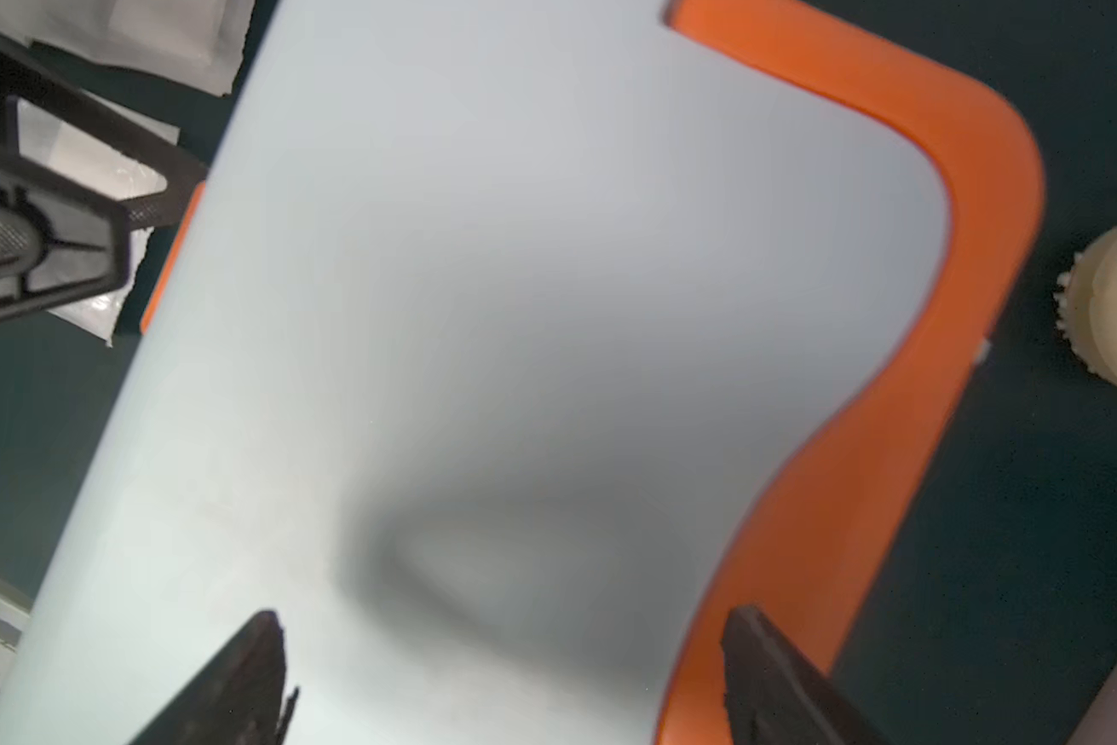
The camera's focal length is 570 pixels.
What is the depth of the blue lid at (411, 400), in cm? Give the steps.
Actual span ≈ 14.6 cm
Edges: (162, 295), (867, 593)
Span in pixels = √((867 − 162)² + (593 − 295)²) = 765 px
Distance = focal length × actual span / span in pixels = 570 × 14.6 / 765 = 10.9 cm
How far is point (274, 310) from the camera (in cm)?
11.4
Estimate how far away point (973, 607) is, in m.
0.257
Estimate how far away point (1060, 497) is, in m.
0.254
